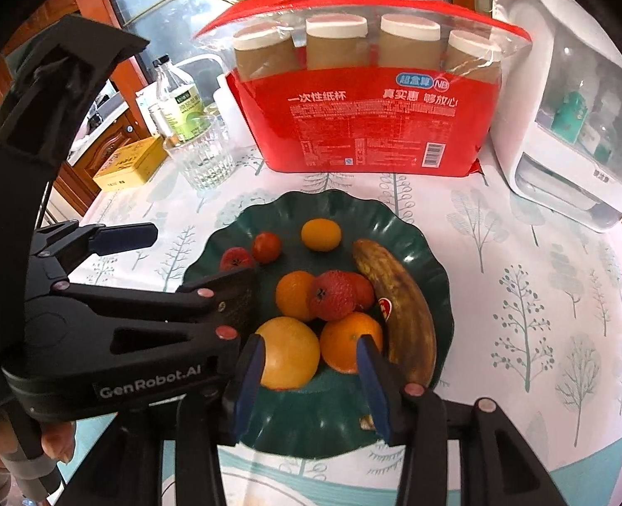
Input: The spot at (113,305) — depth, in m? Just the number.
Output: 0.072
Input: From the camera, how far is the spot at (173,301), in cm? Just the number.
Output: 8.5
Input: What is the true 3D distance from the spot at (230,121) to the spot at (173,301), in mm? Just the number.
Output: 344
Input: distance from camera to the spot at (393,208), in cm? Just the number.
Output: 26.9
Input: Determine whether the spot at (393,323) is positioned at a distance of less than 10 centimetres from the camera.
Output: No
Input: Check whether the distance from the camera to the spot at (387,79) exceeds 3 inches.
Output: Yes
